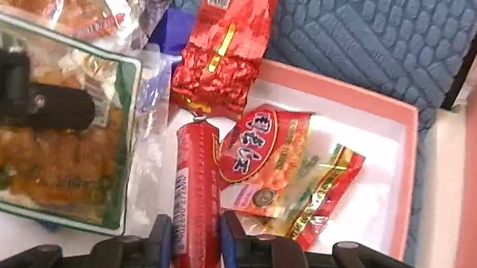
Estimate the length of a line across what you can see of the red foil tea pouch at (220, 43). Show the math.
Real size ≈ 5.0 cm
Endpoints: (191, 33), (262, 59)
Apparent size = sqrt((262 - 191)^2 + (59 - 33)^2) = 76 px
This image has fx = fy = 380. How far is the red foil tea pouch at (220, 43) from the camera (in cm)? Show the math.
Depth = focal length * real size / apparent size = 380 * 5.0 / 76 = 25.0 cm
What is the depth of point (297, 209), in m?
0.197
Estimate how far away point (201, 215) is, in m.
0.133
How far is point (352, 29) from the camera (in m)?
0.211
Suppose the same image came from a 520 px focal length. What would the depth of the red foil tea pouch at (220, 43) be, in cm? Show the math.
Depth = focal length * real size / apparent size = 520 * 5.0 / 76 = 34.2 cm
